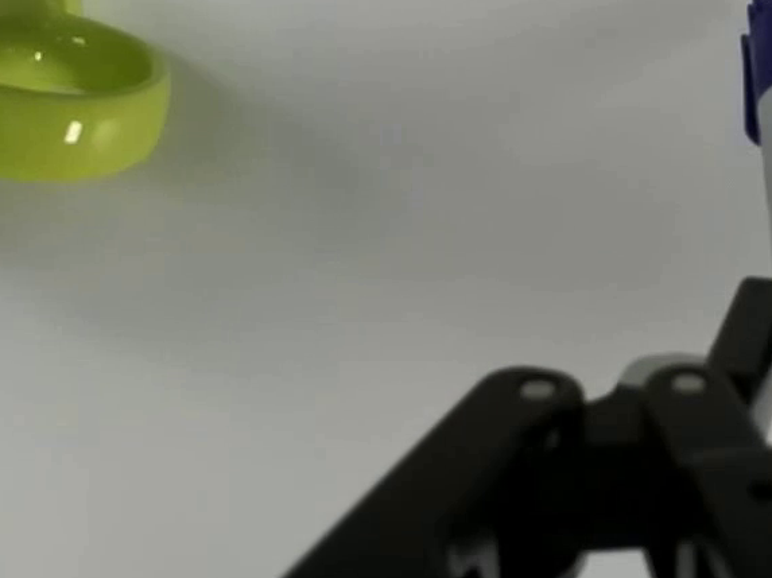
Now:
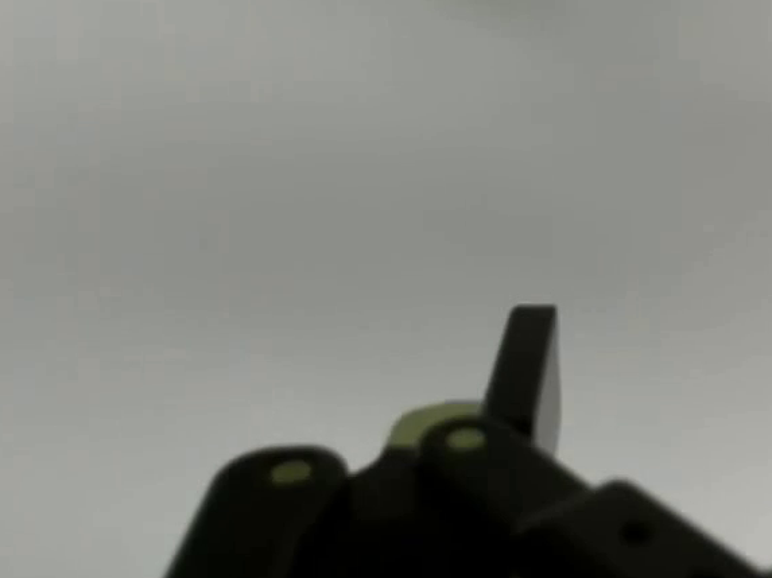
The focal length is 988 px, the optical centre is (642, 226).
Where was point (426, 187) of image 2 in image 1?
[58, 531]
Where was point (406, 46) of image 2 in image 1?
[24, 381]
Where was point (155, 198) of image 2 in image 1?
out of view
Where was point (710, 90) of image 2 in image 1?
[374, 416]
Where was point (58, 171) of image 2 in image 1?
out of view
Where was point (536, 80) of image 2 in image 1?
[179, 411]
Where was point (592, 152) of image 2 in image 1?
[249, 484]
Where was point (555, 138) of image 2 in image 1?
[206, 471]
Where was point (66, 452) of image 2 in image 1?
out of view
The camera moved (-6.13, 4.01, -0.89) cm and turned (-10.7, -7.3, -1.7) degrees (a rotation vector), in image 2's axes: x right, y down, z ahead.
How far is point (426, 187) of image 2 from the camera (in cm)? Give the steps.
Same point in image 1: (58, 531)
Lens distortion: small
Without the rotation = (58, 531) rotated by (10.7, 7.3, 1.7) degrees = (229, 311)
Shift in x = 229 − 426 = -197 px
Pixels from centre = 229 − 642 = -413 px
Depth = (focal length × move right − pixels from centre × move ahead) / shift = (988 × (-6.13) − (-413) × (-0.89)) / (-197) = (-6056.44 − 367.57) / (-197) = -6424.01 / (-197) = 32.6 cm
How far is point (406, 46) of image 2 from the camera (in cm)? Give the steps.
Same point in image 1: (24, 381)
Lens distortion: small
Without the rotation = (24, 381) rotated by (10.7, 7.3, 1.7) degrees = (191, 176)
Shift in x = 191 − 406 = -215 px
Pixels from centre = 191 − 642 = -451 px
Depth = (focal length × move right − pixels from centre × move ahead) / shift = (988 × (-6.13) − (-451) × (-0.89)) / (-215) = (-6056.44 − 401.39) / (-215) = -6457.83 / (-215) = 30.0 cm
